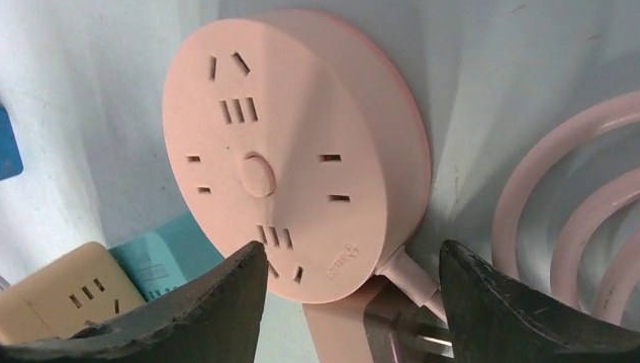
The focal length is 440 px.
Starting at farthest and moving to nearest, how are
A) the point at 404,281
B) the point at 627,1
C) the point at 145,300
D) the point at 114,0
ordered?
the point at 145,300 > the point at 114,0 > the point at 404,281 > the point at 627,1

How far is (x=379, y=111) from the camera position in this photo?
12.0cm

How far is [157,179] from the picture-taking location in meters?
0.25

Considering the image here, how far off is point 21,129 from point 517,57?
1.203 ft

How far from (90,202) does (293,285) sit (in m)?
0.22

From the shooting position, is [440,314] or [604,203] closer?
[604,203]

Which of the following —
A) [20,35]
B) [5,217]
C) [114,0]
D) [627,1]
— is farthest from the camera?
[5,217]

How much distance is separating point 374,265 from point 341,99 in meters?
0.05

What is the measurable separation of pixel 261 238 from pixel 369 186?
5.5cm

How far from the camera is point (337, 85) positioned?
0.12m

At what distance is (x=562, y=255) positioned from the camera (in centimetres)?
11.8

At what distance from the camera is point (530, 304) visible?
0.08 meters

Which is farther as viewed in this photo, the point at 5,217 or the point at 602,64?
the point at 5,217

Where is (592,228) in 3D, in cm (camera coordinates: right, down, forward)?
(7.4, 1.3, 11.2)

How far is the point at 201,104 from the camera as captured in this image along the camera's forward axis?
0.502ft

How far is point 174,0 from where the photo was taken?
18.5 centimetres

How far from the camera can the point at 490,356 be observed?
0.09 metres

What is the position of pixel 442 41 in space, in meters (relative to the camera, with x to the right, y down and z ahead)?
(0.035, -0.039, 0.122)

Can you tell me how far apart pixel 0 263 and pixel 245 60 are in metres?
0.60

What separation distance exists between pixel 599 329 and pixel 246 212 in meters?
0.12

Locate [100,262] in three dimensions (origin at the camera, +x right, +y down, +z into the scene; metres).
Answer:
(-0.112, 0.042, 0.231)

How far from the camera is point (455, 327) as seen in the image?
4.77 inches

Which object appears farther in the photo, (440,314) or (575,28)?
(440,314)
